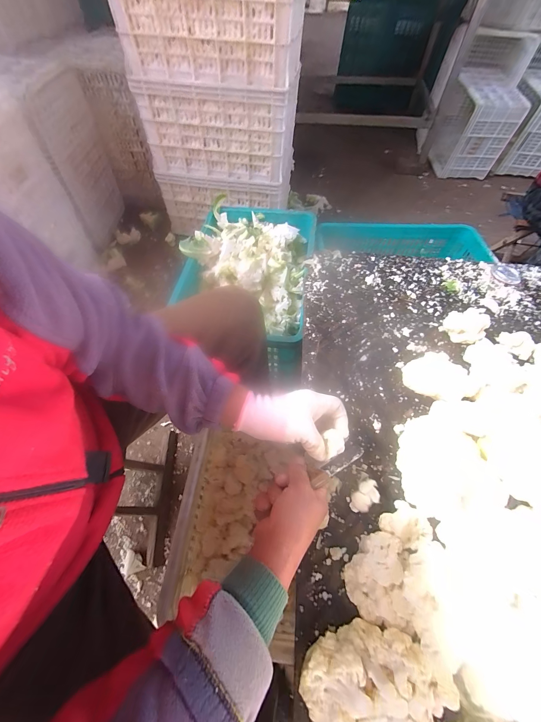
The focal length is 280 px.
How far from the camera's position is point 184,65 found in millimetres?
829

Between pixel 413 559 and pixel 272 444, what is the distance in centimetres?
32.8

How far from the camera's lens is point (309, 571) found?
35.4 centimetres

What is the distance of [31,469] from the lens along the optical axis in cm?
17.3

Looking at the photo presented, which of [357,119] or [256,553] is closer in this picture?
[256,553]

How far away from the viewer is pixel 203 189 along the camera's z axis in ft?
3.648

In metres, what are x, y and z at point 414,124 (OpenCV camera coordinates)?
(0.817, -1.342, 1.576)

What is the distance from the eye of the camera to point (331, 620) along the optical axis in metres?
0.326

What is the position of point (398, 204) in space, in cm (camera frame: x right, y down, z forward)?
(73.6, -90.2, 159.6)

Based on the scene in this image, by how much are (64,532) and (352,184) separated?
205.0 centimetres

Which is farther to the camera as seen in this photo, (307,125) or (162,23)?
(307,125)

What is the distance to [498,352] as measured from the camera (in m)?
0.488

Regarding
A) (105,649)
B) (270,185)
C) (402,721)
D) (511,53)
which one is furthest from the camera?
(511,53)

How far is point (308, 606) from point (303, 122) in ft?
7.099

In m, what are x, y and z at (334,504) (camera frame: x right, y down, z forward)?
(0.090, 0.202, 0.393)

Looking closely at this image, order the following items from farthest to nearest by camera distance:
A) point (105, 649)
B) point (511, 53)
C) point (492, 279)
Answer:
point (511, 53), point (492, 279), point (105, 649)

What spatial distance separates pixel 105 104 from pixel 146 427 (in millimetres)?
1352

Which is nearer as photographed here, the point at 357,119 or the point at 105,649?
the point at 105,649

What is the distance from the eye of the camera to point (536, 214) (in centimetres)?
93.1

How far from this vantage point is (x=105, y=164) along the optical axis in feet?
3.977

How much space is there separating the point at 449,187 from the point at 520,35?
69.0cm

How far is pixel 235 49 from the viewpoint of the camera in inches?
30.89

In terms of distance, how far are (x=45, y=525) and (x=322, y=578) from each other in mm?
319
